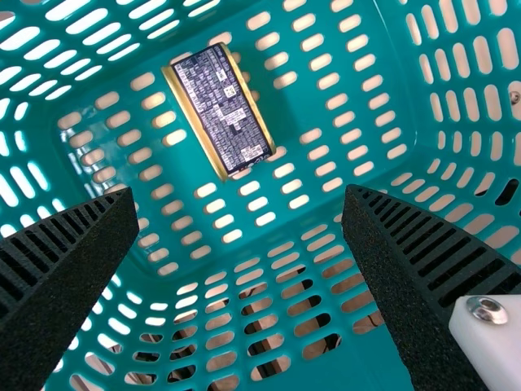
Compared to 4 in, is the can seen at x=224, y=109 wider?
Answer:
No.
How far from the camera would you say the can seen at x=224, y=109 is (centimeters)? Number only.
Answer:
23.3
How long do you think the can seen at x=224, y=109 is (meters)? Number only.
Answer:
0.089
